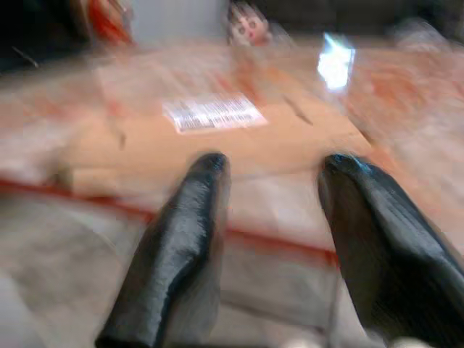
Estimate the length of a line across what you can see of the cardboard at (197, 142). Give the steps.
Actual span ~ 30.2 cm
Endpoints: (66, 159), (350, 123)
Span in the image = sqrt((350 - 66)**2 + (159 - 123)**2) = 286 px
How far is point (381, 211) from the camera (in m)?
0.062
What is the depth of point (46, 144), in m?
0.312
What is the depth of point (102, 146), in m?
0.278
